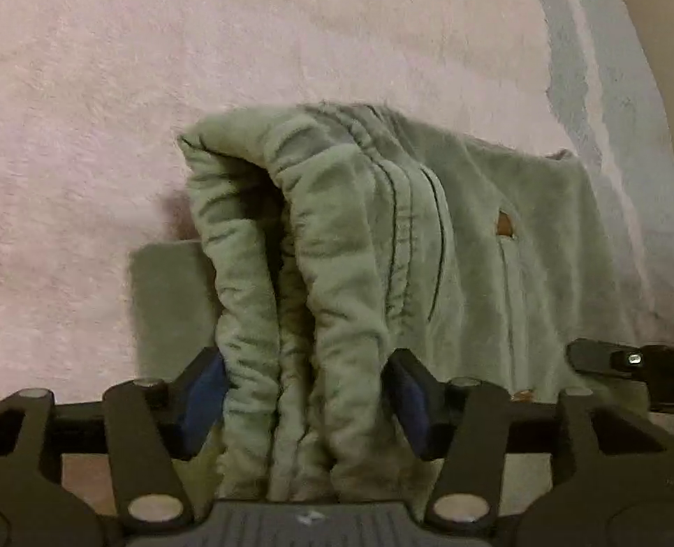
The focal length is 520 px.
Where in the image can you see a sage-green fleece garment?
(389, 250)

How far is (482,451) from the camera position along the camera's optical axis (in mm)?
79

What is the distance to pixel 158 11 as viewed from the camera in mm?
244

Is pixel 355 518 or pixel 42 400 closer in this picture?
pixel 355 518

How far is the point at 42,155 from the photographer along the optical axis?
7.56 inches

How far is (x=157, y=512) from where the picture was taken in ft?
0.203

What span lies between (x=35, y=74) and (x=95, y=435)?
0.624 feet

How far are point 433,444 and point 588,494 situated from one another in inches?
1.65

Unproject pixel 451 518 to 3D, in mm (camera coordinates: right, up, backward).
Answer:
(15, -32, -62)

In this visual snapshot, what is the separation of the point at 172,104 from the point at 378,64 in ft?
0.485

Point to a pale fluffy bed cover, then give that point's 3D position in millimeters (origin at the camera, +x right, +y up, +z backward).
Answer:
[40,33], at (-146, 117, -206)

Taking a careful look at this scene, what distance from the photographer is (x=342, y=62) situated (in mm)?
301

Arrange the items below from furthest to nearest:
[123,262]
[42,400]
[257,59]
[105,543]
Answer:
1. [257,59]
2. [123,262]
3. [42,400]
4. [105,543]

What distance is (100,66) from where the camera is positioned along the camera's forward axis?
8.58 inches

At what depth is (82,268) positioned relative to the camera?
7.34 inches

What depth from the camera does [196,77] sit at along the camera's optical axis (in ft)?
0.795

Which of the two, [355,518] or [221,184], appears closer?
[355,518]

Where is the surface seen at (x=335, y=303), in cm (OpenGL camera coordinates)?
(0.0, -0.9, -14.6)

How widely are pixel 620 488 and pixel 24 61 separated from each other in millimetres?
267
